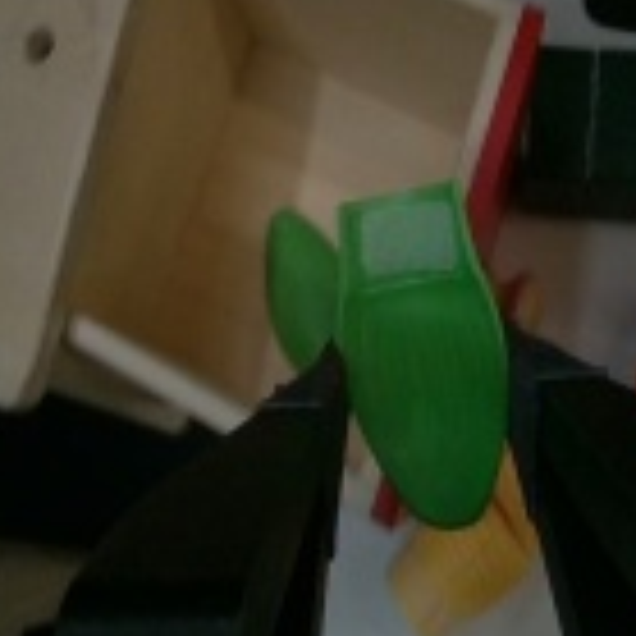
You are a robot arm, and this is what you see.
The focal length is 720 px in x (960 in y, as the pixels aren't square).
The depth of pixel (610,244) is 252 mm.
From the viewpoint of this photo, pixel (418,592) is 234 mm away.
Pixel (560,290) and pixel (382,619) sit about 109 mm from each other.
In camera coordinates, pixel (382,619) has a depth of 257 mm.
Pixel (496,537) is at a depth of 231 mm.
From pixel (496,537) to pixel (606,295) it is 78 mm.
